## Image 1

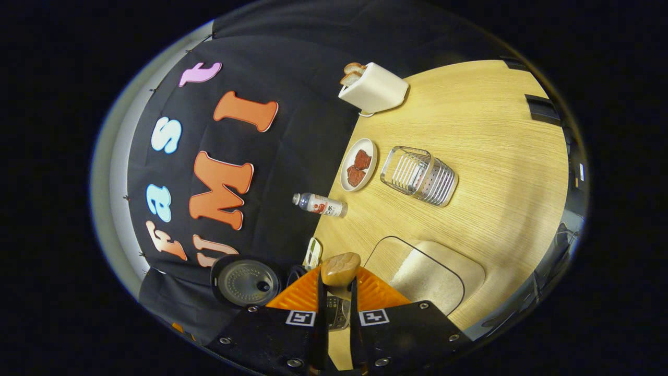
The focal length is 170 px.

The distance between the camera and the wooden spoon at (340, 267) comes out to 10.9 cm.
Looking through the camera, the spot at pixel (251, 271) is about 39.2 cm away.
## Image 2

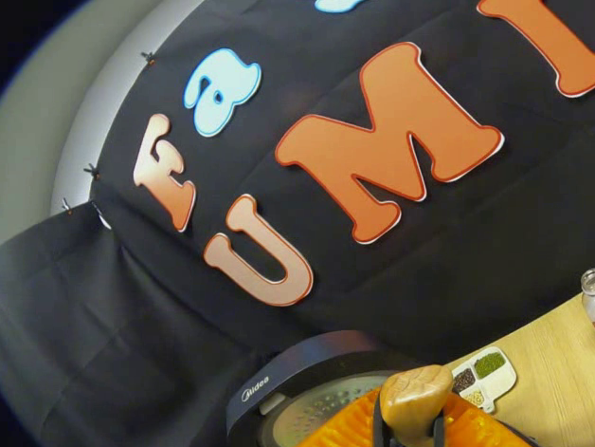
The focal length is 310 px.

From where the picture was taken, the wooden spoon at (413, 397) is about 9.2 cm away.
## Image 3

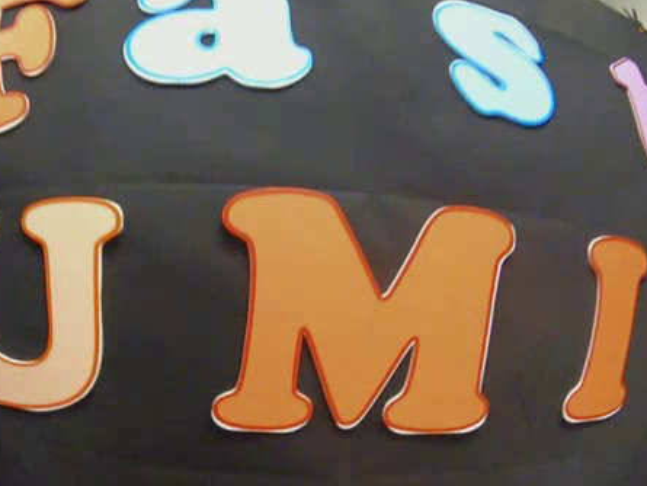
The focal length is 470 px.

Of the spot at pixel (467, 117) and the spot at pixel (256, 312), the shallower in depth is the spot at pixel (256, 312).
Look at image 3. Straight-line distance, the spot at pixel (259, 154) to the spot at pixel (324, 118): 9.2 cm.
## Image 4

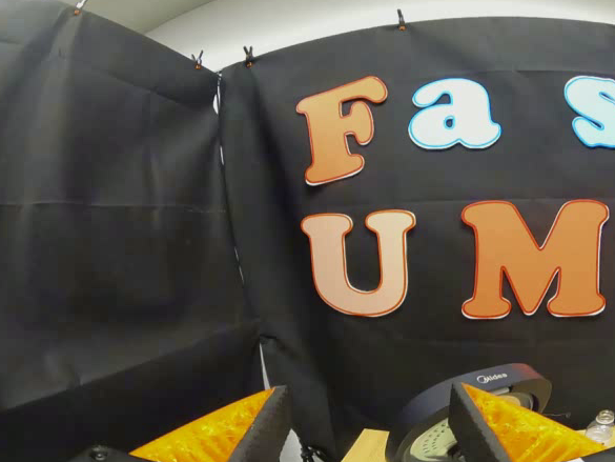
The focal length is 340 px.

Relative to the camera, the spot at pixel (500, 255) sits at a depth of 64.5 cm.
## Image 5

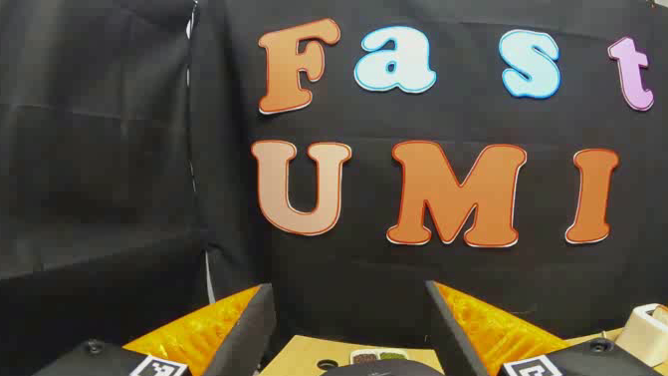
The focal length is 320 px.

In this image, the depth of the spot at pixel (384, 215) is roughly 80.9 cm.
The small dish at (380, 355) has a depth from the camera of 76.2 cm.
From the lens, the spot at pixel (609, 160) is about 64.6 cm away.
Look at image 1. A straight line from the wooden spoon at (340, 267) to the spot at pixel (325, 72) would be 85.7 cm long.
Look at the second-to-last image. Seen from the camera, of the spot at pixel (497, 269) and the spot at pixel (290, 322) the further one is the spot at pixel (290, 322).
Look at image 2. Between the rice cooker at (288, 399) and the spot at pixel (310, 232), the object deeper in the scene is the spot at pixel (310, 232).
